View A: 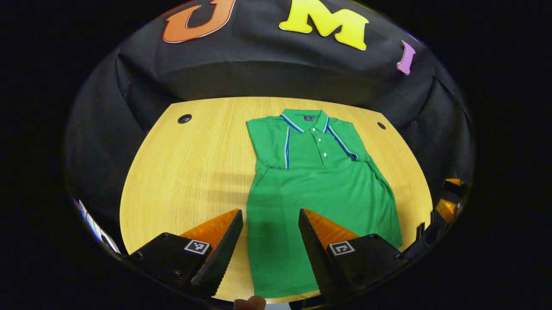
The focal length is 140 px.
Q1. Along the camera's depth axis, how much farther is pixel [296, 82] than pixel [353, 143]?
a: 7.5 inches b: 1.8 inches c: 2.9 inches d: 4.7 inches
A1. c

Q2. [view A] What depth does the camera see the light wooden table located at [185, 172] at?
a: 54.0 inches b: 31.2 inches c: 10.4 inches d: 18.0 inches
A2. c

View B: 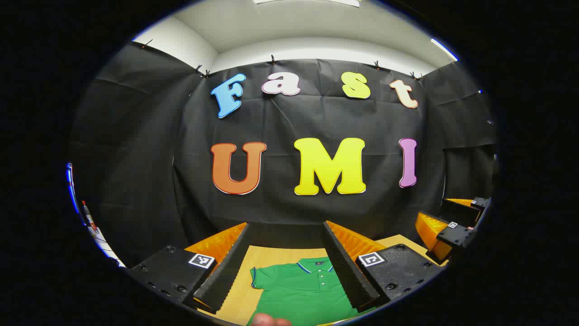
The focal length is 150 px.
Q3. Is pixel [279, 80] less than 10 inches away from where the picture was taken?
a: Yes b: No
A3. b

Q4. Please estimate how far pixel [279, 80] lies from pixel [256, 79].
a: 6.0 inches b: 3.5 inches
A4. a

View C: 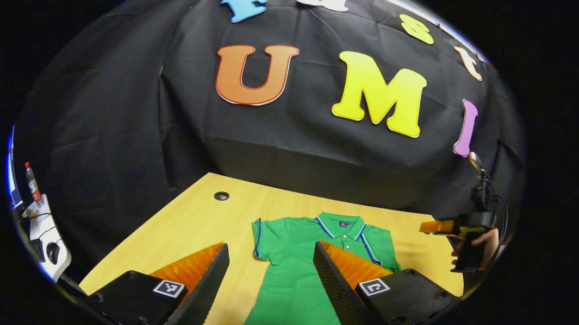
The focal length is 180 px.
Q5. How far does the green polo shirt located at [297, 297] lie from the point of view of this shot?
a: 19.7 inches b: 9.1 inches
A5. b

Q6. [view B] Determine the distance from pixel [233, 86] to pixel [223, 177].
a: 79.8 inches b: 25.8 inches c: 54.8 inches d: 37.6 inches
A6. b

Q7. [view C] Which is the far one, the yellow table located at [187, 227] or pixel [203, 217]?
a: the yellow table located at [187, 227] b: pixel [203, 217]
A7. b

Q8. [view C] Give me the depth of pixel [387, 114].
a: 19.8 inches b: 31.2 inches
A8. a

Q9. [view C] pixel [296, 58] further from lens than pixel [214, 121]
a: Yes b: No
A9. b

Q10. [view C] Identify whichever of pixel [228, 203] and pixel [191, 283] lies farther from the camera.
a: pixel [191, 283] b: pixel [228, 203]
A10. b

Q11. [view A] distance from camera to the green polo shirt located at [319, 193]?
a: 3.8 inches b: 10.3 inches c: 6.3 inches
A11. b

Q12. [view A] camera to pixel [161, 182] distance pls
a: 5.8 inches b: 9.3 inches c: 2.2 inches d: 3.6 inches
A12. b

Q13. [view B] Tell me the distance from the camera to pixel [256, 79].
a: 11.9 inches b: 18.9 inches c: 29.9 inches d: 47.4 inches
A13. c

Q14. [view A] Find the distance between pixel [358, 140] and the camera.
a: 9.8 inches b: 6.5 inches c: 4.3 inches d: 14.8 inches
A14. d

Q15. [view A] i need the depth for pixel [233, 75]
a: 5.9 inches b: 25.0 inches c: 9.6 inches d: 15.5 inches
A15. d

